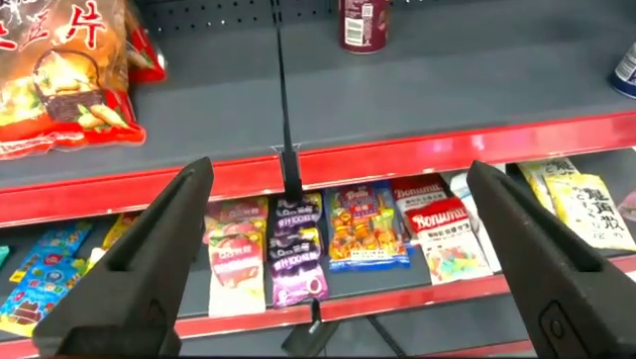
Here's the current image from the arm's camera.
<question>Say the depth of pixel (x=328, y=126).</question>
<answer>34.7 centimeters</answer>
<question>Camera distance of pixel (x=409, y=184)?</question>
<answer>79.1 centimeters</answer>
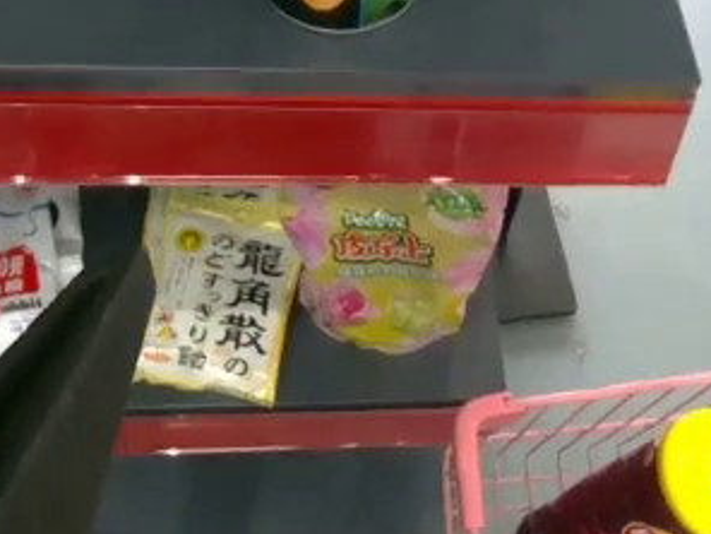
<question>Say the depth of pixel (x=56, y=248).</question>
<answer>71.0 centimeters</answer>
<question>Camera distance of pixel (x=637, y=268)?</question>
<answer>137.8 centimeters</answer>
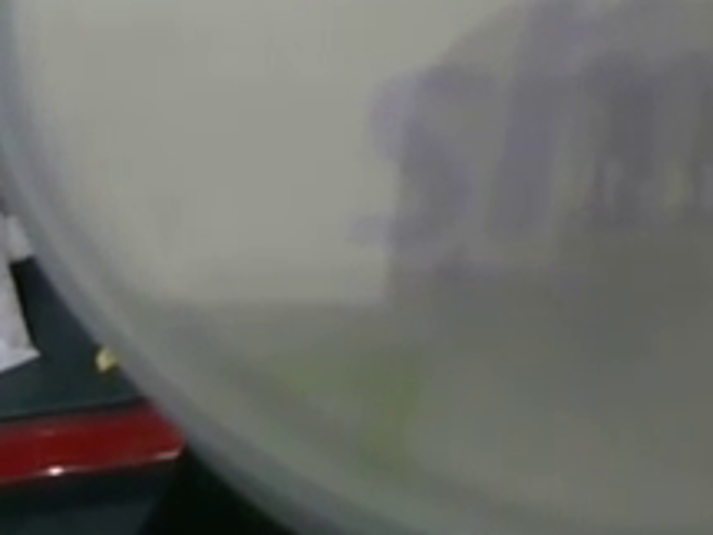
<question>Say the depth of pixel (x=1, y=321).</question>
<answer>75.9 centimeters</answer>
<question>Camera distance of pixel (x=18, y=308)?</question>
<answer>76.5 centimeters</answer>
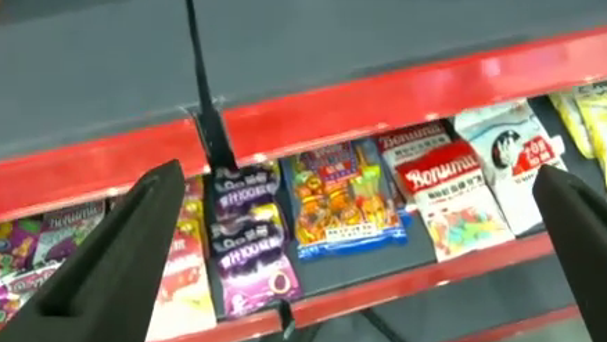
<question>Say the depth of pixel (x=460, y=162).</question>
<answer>68.7 centimeters</answer>
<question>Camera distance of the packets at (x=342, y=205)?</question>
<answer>67.8 centimeters</answer>
